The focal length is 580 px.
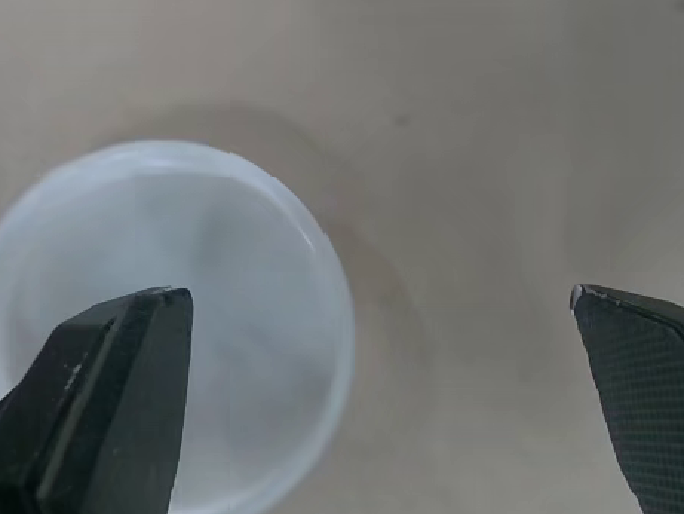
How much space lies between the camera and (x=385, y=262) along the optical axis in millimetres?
106

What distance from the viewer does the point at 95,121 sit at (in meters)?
0.110

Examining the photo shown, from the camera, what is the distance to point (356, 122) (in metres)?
0.109

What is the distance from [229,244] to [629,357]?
69mm

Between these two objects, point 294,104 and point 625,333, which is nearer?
point 625,333

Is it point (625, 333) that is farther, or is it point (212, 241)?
point (212, 241)

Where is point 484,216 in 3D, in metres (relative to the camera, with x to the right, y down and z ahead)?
(0.026, -0.008, 0.107)

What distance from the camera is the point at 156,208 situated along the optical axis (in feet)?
0.354

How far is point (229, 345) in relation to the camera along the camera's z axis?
4.16 inches

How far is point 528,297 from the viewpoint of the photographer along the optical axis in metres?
0.106

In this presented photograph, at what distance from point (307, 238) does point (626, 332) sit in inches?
2.15

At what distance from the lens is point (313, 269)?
0.107 meters

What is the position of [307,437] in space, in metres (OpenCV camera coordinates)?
(-0.006, 0.031, 0.101)

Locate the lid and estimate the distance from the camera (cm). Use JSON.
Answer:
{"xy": [235, 382], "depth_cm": 10.4}

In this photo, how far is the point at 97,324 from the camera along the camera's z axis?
73mm

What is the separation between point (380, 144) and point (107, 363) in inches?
2.49

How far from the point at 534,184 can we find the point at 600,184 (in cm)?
1.2
